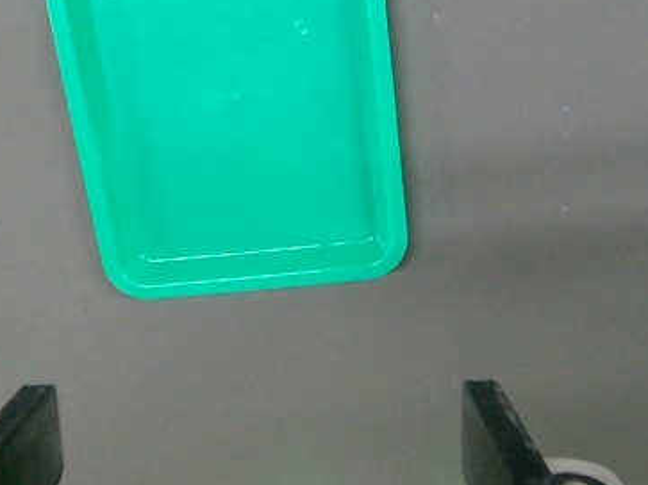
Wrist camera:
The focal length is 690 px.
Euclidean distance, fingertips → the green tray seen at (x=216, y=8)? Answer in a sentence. The green tray sits 44.9 cm from the gripper's fingertips.
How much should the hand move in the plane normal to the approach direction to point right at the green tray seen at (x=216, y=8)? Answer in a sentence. The sideways and vertical offset from the gripper's axis to the green tray seen at (x=216, y=8) is 6.4 cm left and 15.7 cm up.
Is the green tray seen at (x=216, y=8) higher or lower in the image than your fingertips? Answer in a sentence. The green tray seen at (x=216, y=8) is higher in the image.
